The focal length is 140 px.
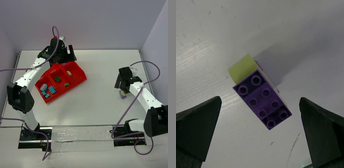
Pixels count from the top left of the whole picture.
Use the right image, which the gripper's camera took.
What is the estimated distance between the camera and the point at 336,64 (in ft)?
0.76

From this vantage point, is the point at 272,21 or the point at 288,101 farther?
the point at 288,101

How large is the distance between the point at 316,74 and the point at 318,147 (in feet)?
0.53

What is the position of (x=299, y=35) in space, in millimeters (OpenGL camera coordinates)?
(62, 77, -215)

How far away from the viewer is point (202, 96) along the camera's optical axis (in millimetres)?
235

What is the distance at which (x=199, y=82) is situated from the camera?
228mm

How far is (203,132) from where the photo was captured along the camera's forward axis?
0.11 meters

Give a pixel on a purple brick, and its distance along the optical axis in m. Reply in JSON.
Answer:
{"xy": [262, 99], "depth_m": 0.140}

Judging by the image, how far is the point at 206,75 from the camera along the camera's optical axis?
0.739 ft

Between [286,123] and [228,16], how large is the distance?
0.21 meters

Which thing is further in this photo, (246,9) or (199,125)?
(246,9)

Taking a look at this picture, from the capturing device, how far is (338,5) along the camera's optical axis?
0.676ft

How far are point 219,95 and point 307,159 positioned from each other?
0.22m

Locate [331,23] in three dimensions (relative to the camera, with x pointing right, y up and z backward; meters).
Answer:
(0.115, 0.096, -0.213)

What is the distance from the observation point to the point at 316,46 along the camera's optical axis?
0.22m

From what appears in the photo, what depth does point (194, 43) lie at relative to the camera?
0.21 meters

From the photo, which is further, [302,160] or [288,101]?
[302,160]

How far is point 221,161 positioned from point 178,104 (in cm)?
14.0
